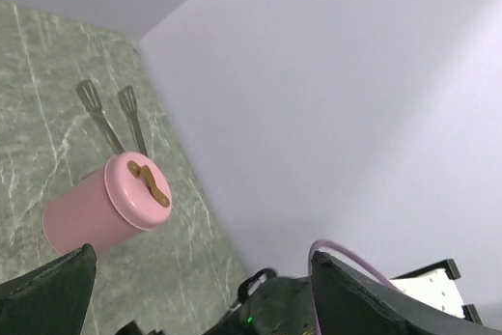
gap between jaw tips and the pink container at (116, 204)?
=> 337 mm
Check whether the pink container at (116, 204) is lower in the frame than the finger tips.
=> no
